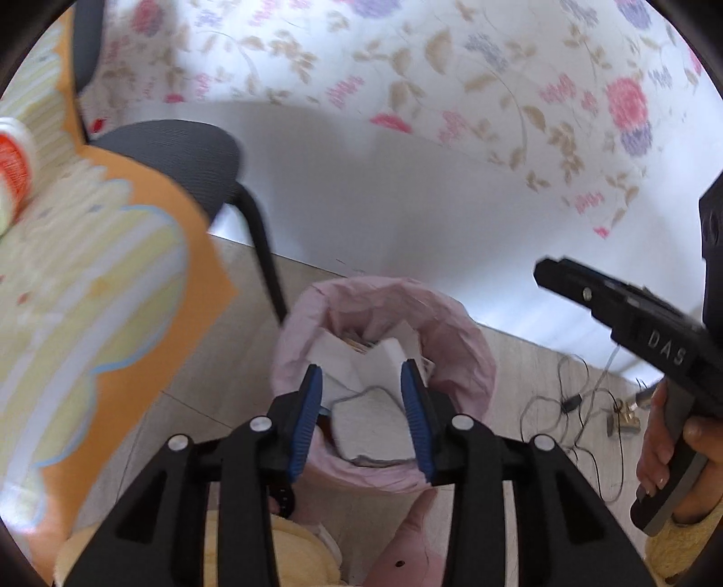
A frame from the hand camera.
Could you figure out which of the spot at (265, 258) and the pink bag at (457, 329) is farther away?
the pink bag at (457, 329)
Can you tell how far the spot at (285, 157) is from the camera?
Close to 49.5 centimetres.
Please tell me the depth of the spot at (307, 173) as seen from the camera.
51.7 centimetres from the camera.
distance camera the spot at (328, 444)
Close to 26.8 centimetres.
